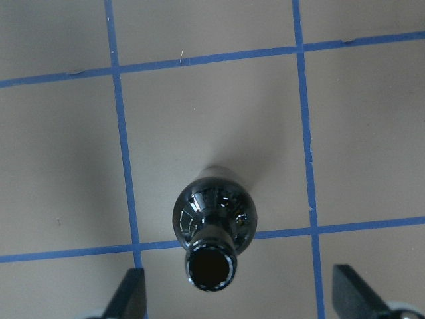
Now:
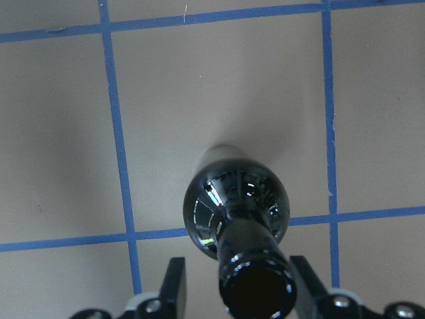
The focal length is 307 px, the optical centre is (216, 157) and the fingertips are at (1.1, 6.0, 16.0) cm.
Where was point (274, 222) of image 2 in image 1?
[241, 228]
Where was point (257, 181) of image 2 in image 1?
[231, 195]
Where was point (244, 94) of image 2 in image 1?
[232, 123]
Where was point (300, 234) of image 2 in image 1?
[286, 245]
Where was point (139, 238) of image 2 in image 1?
[143, 249]
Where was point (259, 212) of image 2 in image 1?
[228, 219]
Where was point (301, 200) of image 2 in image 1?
[285, 214]
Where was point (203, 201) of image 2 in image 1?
[187, 210]
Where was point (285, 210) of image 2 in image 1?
[252, 218]
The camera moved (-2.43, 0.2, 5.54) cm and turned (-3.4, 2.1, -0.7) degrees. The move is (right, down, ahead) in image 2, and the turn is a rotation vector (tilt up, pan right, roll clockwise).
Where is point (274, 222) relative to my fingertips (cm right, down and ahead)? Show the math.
Match in image 1: (241, 228)
Lens distortion: small
Without the rotation = (241, 228) rotated by (3.4, -2.1, 0.7) degrees = (229, 209)
Disparity in x = 229 - 274 = -45 px
Pixels from centre = 229 - 216 = 13 px
Depth = (focal length · move right - pixels from centre · move ahead) / disparity = (307 · (-2.43) - 13 · 5.54) / (-45) = (-746.01 - 72.02) / (-45) = -818.03 / (-45) = 18.2 cm
Right of the camera = (x - centre x) · depth / focal length = (274 - 216) · 18.2 / 307 = 3.4 cm
Down from the camera = (y - centre y) · depth / focal length = (222 - 157) · 18.2 / 307 = 3.9 cm
From the fingertips = (right, down, depth) - fingertips = (3.4, 3.9, 18.2) - (1.1, 6.0, 16.0) = (2.3, -2.1, 2.2) cm
Between the fingers? no
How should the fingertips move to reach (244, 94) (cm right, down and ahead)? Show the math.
Match in image 1: (232, 123)
Lens distortion: small
Without the rotation = (232, 123) rotated by (3.4, -2.1, 0.7) degrees = (221, 105)
Disparity in x = 221 - 244 = -23 px
Pixels from centre = 221 - 216 = 5 px
Depth = (focal length · move right - pixels from centre · move ahead) / disparity = (307 · (-2.43) - 5 · 5.54) / (-23) = (-746.01 - 27.7) / (-23) = -773.71 / (-23) = 33.6 cm
Right of the camera = (x - centre x) · depth / focal length = (244 - 216) · 33.6 / 307 = 3.1 cm
Down from the camera = (y - centre y) · depth / focal length = (94 - 157) · 33.6 / 307 = -6.9 cm
From the fingertips = (right, down, depth) - fingertips = (3.1, -6.9, 33.6) - (1.1, 6.0, 16.0) = (2.0, -12.9, 17.6) cm
Between the fingers? no
